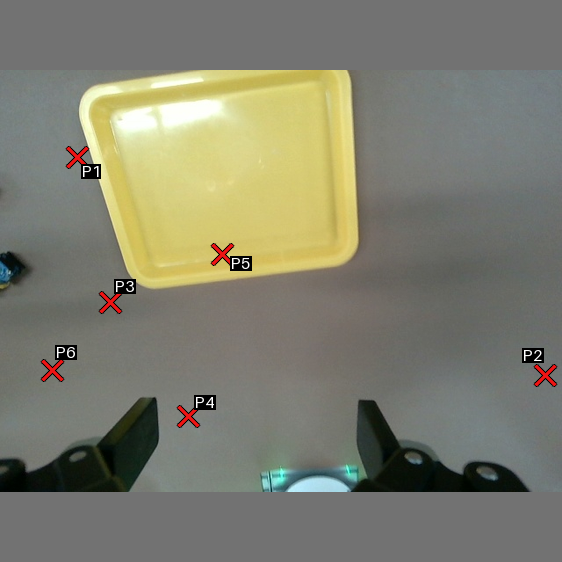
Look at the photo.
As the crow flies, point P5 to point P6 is 0.369 m.
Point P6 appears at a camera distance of 0.579 m.
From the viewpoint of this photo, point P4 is 0.619 m away.
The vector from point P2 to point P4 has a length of 0.644 m.
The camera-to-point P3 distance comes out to 0.536 m.
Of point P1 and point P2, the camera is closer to point P1.
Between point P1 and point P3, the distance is 0.216 m.
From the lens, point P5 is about 0.509 m away.
